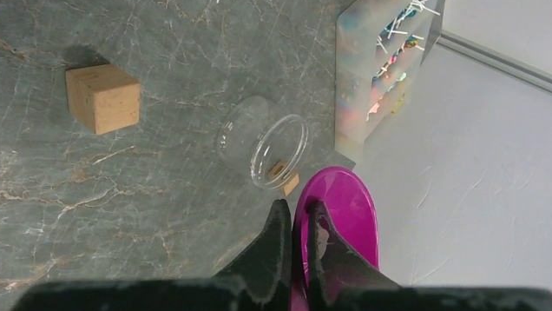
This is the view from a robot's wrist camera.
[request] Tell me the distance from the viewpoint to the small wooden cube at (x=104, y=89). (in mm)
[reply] It's 214 mm away.
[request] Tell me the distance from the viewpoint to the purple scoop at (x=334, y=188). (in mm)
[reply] It's 143 mm away.
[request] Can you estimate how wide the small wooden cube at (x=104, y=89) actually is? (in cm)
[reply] 4.3 cm
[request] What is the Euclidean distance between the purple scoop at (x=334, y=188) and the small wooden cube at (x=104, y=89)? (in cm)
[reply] Roughly 15.4 cm.
